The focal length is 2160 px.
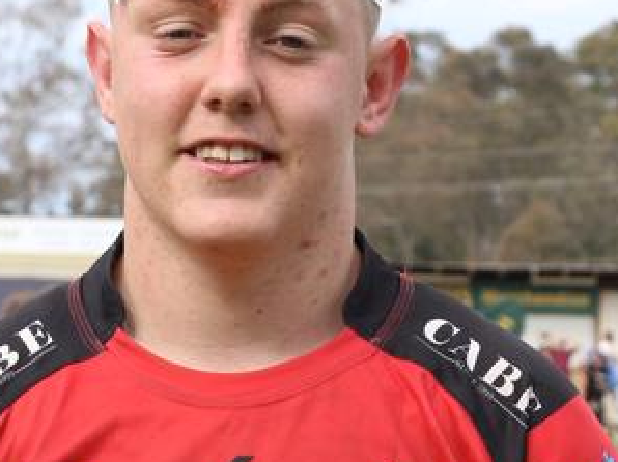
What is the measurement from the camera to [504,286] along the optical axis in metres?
46.3

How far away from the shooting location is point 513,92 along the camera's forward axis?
243 ft

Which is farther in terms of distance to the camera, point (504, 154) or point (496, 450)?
point (504, 154)

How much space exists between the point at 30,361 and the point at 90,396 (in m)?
0.10

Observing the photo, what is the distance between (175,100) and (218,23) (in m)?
0.10

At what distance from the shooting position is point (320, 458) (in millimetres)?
2453

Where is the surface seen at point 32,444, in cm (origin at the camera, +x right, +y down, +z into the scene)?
(-32, 25, 248)

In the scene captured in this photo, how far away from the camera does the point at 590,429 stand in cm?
254

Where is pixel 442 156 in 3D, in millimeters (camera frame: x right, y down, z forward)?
(4315, -2407, 69866)

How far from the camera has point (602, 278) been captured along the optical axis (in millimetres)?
46840

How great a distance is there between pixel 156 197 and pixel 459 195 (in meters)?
68.4

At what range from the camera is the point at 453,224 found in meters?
71.4

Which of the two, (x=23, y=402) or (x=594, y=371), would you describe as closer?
(x=23, y=402)

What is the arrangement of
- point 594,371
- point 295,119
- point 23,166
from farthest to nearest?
1. point 23,166
2. point 594,371
3. point 295,119

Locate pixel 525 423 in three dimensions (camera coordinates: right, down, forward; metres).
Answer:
(0.25, 0.22, 2.49)

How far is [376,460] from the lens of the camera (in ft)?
8.04

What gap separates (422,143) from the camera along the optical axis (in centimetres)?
6962

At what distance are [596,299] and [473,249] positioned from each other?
25.0 metres

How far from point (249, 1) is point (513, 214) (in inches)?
2742

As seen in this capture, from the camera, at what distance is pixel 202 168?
96.1 inches

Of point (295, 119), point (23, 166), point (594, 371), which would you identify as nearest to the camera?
point (295, 119)

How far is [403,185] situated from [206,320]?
6686 centimetres

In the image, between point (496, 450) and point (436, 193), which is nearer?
point (496, 450)
